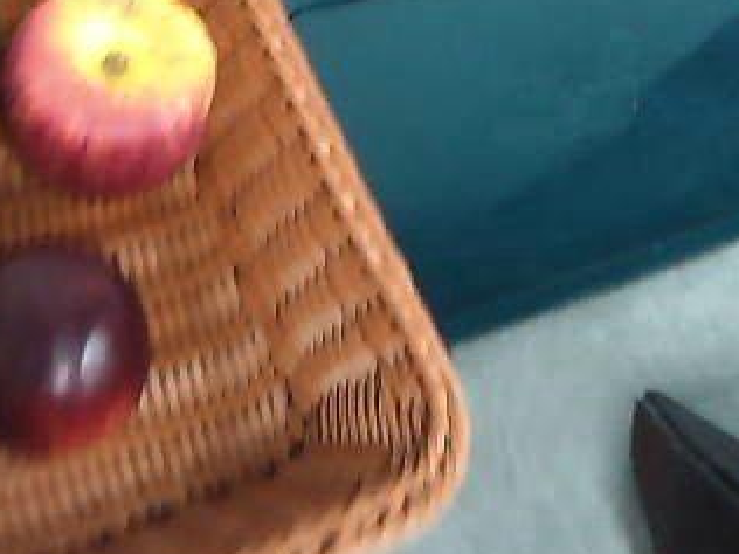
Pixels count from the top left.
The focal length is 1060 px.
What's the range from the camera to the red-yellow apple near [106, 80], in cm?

around 31.9 cm

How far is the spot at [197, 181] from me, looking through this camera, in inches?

around 15.4 in

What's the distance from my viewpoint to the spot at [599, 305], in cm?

around 44.3 cm

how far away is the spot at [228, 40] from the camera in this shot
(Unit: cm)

around 37.3 cm

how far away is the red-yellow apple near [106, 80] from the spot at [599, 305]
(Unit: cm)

around 22.5 cm

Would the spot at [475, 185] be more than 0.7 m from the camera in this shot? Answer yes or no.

no

